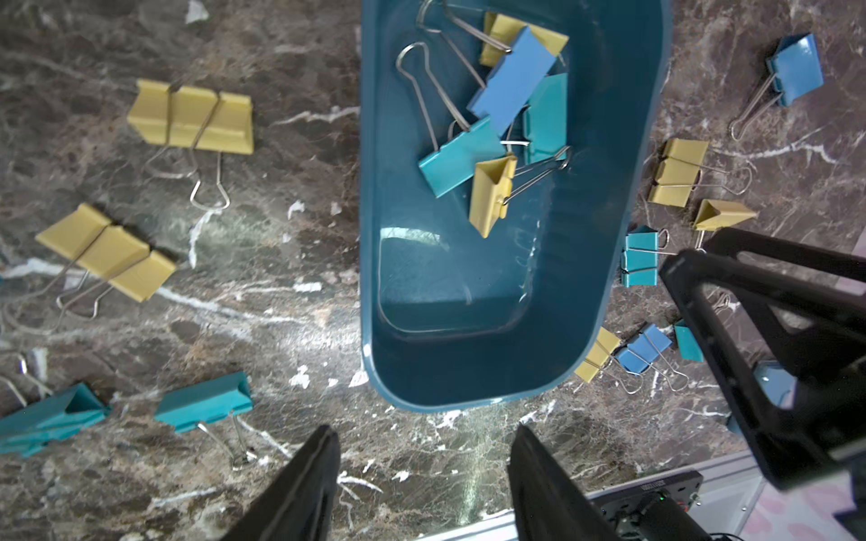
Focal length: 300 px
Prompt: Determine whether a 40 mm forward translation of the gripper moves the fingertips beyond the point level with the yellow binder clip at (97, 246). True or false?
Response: False

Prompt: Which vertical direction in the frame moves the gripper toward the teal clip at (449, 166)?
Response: Up

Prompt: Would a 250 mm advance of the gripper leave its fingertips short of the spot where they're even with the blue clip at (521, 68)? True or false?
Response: False

